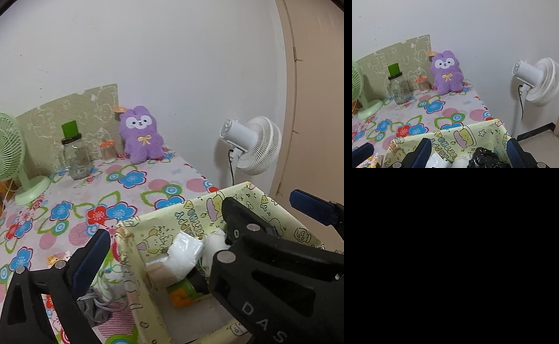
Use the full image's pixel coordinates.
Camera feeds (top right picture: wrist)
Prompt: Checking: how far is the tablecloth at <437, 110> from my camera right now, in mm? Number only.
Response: 439

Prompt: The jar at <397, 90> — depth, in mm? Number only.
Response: 525

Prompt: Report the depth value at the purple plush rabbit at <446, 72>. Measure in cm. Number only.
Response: 55.4

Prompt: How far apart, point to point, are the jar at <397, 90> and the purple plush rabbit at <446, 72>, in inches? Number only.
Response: 9.3

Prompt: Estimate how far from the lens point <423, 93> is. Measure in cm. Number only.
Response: 61.1

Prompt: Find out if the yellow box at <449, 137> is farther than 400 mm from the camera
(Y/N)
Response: N

